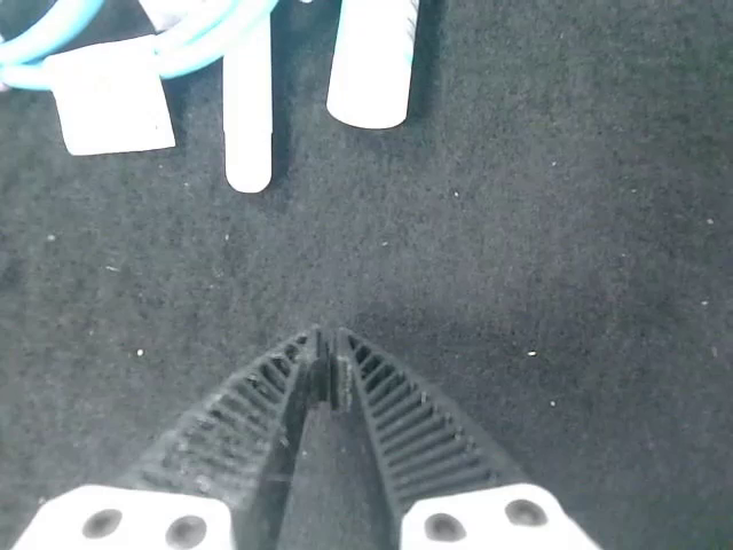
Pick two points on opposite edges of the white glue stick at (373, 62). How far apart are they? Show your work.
True span ≈ 2.2 cm
Endpoints: (333, 58), (412, 66)
Span in the image = √((412 - 333)² + (66 - 58)²) = 79 px
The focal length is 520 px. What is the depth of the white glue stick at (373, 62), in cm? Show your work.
Depth = focal length × true span / span in the image = 520 × 2.2 / 79 = 14.5 cm
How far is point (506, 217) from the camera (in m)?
0.15
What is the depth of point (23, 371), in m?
0.16
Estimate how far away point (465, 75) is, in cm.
15.5
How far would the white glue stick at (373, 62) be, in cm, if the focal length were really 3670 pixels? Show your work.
Depth = focal length × true span / span in the image = 3670 × 2.2 / 79 = 102.2 cm
